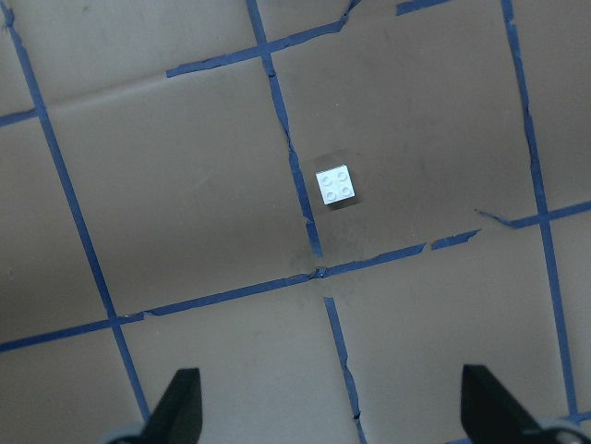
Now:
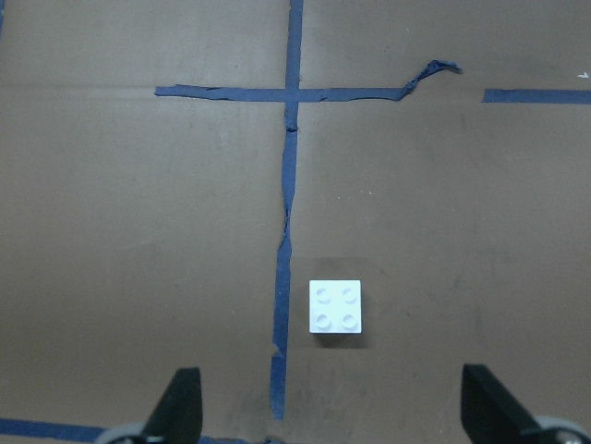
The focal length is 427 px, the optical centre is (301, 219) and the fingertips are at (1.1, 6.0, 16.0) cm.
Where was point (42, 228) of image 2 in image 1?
[131, 192]
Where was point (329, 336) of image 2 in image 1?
[336, 203]
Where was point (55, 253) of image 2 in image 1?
[147, 205]
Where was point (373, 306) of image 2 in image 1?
[358, 177]
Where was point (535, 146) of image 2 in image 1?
[438, 39]
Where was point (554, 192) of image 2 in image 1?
[455, 69]
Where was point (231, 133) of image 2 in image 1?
[231, 90]
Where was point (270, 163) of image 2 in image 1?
[265, 103]
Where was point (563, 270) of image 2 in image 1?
[468, 119]
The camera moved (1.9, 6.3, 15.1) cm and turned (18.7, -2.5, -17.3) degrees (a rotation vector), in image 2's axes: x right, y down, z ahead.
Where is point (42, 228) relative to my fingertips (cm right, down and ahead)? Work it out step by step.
Same point in image 1: (131, 192)
Lens distortion: small
Corrected for the turn = (131, 192) rotated by (-18.7, 2.5, 17.3) degrees = (145, 284)
Parallax in x = 145 − 42 = 103 px
Pixels from centre = 145 − 301 = -156 px
Depth = (focal length × move right − pixels from centre × move ahead) / parallax = (427 × 1.9 − (-156) × 15.1) / 103 = (811.3 − (-2355.6)) / 103 = 3166.9 / 103 = 30.7 cm
Right of the camera = (x − centre x) × depth / focal length = (42 − 301) × 30.7 / 427 = -18.6 cm
Down from the camera = (y − centre y) × depth / focal length = (228 − 219) × 30.7 / 427 = 0.6 cm
Offset = (right, down, depth) − fingertips = (-18.6, 0.6, 30.7) − (1.1, 6.0, 16.0) = (-19.7, -5.4, 14.7) cm
Between the fingers? no
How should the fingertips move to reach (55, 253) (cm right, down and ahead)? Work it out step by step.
Same point in image 1: (147, 205)
Lens distortion: small
Corrected for the turn = (147, 205) rotated by (-18.7, 2.5, 17.3) degrees = (154, 301)
Parallax in x = 154 − 55 = 99 px
Pixels from centre = 154 − 301 = -147 px
Depth = (focal length × move right − pixels from centre × move ahead) / parallax = (427 × 1.9 − (-147) × 15.1) / 99 = (811.3 − (-2219.7)) / 99 = 3031 / 99 = 30.6 cm
Right of the camera = (x − centre x) × depth / focal length = (55 − 301) × 30.6 / 427 = -17.6 cm
Down from the camera = (y − centre y) × depth / focal length = (253 − 219) × 30.6 / 427 = 2.4 cm
Offset = (right, down, depth) − fingertips = (-17.6, 2.4, 30.6) − (1.1, 6.0, 16.0) = (-18.7, -3.6, 14.6) cm
Between the fingers? no
